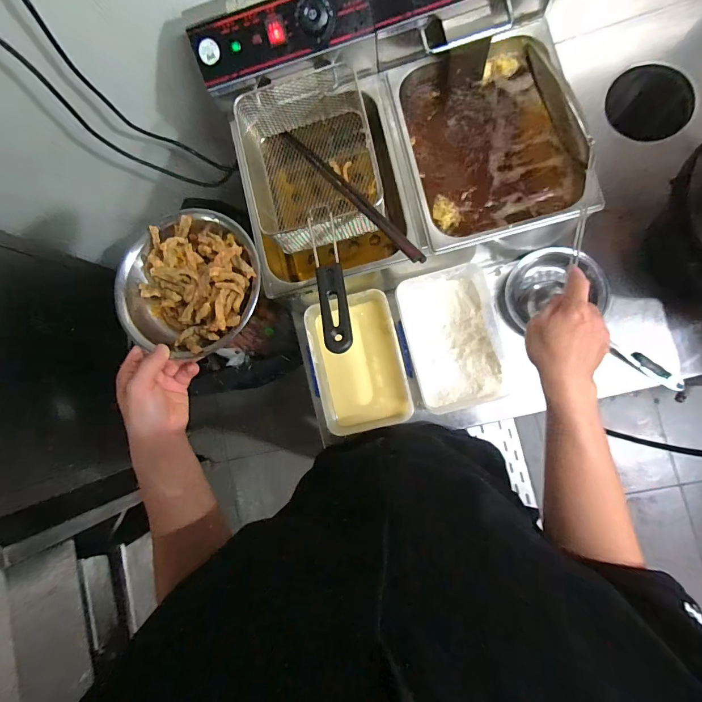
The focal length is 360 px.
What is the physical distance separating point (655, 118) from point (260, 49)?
727mm

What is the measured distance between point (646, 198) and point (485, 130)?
1.095 ft

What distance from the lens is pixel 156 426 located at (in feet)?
1.27

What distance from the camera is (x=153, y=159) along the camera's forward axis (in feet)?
2.66

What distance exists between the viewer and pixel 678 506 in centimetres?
114.4

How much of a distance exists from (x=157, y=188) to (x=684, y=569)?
1.86 m

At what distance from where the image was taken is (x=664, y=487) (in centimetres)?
116.3

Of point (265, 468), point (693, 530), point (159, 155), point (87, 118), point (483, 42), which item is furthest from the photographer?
point (265, 468)

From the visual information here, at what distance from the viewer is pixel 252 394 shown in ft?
4.71

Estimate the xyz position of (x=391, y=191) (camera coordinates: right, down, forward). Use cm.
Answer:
(6.4, -25.3, 57.3)

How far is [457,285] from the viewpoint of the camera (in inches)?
27.57

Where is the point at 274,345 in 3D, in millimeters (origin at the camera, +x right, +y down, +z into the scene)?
(-218, -17, 1036)

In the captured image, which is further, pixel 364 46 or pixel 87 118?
pixel 87 118

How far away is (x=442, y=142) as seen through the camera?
605 mm

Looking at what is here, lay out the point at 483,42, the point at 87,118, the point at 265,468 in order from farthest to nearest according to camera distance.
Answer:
1. the point at 265,468
2. the point at 87,118
3. the point at 483,42

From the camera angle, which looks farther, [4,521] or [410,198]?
[4,521]

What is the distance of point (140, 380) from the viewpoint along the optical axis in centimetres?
37.4

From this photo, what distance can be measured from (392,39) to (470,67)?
0.13 meters

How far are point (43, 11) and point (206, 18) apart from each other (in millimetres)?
214

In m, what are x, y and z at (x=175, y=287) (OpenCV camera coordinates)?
(-0.203, -0.074, 0.418)

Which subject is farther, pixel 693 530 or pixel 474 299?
pixel 693 530

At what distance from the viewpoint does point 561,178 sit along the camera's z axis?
0.57 m

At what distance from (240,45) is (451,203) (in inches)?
15.56
